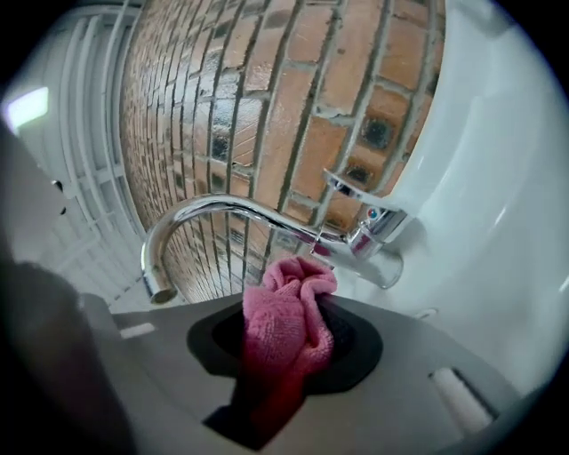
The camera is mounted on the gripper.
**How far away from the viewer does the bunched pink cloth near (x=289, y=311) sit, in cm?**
It's roughly 7.4 centimetres from the lens.

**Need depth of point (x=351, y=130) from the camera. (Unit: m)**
The camera is 0.143 metres from point (x=351, y=130).

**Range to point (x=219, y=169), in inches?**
The camera is 10.1 inches from point (x=219, y=169).

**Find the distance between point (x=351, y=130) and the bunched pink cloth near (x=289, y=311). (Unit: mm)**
My estimate is 209 millimetres.

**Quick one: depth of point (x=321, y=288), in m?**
Looks like 0.092 metres.

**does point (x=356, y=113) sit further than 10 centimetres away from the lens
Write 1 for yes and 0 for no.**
1

